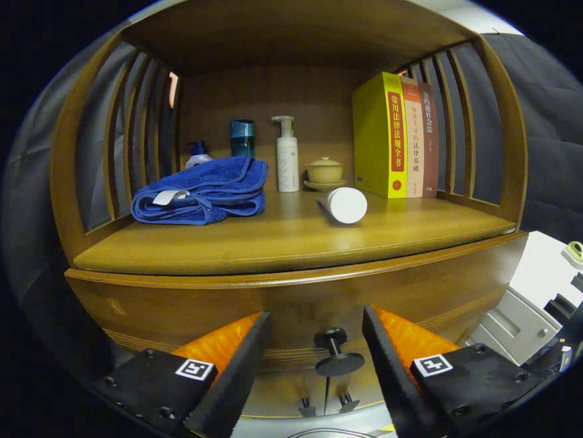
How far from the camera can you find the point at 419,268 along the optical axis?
134 millimetres

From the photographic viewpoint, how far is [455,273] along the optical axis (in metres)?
0.140

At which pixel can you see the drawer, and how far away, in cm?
(296, 306), 13.4 cm

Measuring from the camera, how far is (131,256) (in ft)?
0.537

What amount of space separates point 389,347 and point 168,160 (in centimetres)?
51.8

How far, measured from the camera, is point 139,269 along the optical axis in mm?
149

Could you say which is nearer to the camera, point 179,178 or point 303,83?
point 179,178

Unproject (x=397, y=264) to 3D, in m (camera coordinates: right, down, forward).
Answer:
(0.073, 0.036, 0.135)

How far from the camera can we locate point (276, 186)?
0.492 m

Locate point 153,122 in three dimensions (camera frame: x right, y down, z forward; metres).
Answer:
(-0.269, -0.213, 0.316)

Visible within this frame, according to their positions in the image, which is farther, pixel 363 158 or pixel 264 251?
pixel 363 158

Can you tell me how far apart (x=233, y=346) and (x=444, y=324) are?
0.659 feet

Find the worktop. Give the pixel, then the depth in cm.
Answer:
[282,239], 18.7 cm

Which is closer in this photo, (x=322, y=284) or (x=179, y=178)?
(x=322, y=284)

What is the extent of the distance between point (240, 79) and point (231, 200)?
399mm

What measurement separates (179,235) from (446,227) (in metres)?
0.286

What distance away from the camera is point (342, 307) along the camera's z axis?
0.449 ft

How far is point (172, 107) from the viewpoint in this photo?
381 mm

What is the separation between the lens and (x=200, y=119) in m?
0.433

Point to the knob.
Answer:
(338,352)
